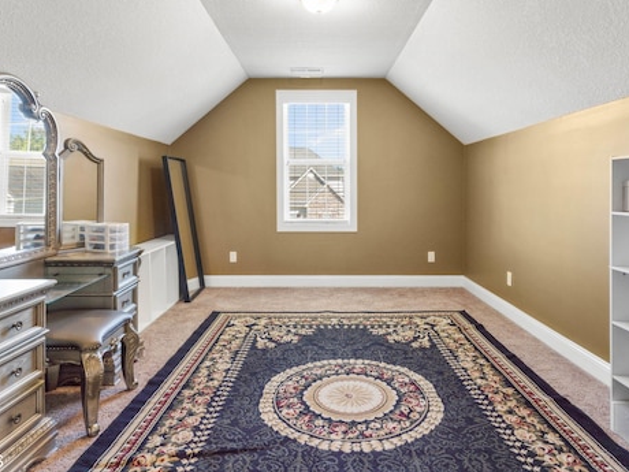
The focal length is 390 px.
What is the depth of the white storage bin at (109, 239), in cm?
261.5
